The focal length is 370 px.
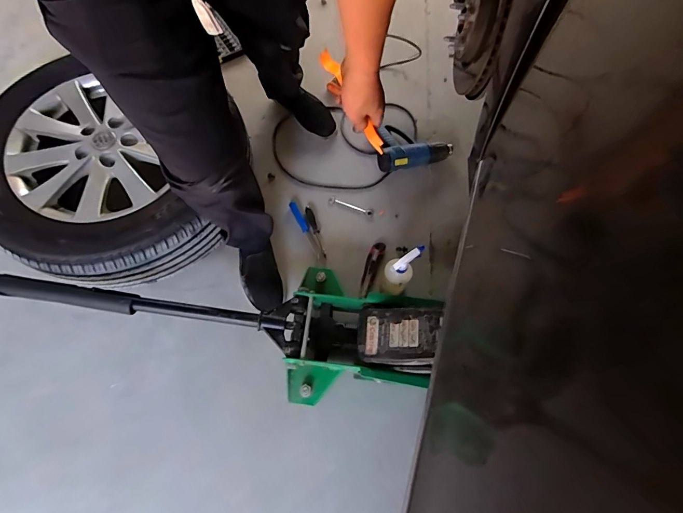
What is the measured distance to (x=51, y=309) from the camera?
41.52 inches

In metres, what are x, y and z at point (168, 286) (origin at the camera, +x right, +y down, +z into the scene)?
(-0.475, 0.083, 1.018)

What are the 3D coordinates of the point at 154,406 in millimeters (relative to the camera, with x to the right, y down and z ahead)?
(-493, 394, 976)

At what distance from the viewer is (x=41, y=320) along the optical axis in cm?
105.0

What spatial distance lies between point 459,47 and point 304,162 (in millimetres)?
561

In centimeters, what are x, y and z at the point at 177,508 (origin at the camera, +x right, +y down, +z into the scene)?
(-39.8, 61.1, 89.8)

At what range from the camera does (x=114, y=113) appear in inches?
39.57

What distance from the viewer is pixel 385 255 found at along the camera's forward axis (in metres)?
1.11

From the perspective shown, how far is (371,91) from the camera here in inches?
23.19

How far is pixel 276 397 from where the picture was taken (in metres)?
0.99

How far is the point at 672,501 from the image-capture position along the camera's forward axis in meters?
0.66

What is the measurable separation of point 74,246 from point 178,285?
25.9 cm

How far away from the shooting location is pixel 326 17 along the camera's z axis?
1625mm

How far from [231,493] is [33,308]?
76.4cm

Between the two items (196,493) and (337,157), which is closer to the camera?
(196,493)

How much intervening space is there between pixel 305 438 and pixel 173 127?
2.588 ft

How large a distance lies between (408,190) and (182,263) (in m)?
0.74

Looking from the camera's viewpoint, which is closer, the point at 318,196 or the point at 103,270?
the point at 103,270

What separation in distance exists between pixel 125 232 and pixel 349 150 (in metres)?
0.73

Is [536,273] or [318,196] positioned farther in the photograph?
[318,196]

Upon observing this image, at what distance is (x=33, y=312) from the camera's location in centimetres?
105.6
